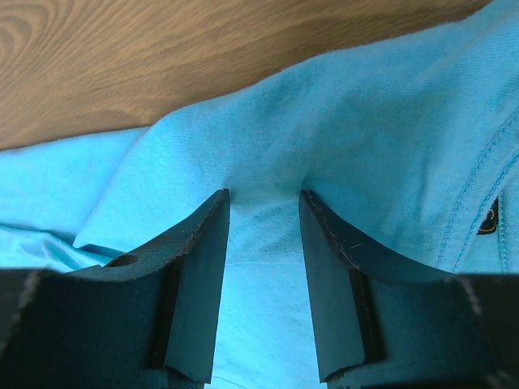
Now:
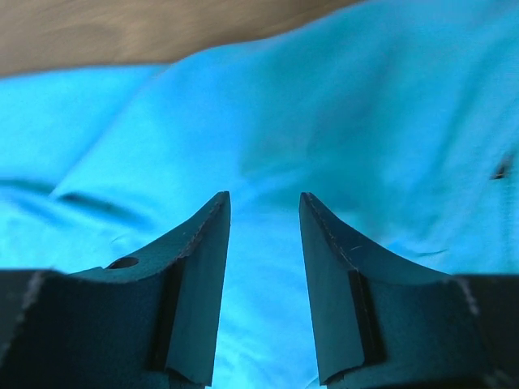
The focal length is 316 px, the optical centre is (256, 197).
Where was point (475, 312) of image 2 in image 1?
on the gripper
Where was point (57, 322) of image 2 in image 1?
on the gripper
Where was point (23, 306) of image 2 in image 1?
on the gripper
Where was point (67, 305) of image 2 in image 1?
on the gripper
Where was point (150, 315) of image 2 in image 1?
on the gripper
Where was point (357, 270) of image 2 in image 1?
on the gripper
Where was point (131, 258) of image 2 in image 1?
on the gripper
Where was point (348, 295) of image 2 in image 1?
on the gripper
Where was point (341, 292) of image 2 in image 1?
on the gripper
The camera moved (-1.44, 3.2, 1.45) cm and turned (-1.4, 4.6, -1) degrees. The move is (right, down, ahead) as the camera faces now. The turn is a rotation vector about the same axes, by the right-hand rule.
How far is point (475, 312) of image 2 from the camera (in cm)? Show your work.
In image 1: it moves with the camera, so can't triangulate
Depth by eye ~ 3.5 cm
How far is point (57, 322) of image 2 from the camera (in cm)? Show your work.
In image 1: it moves with the camera, so can't triangulate
Depth by eye ~ 4.0 cm
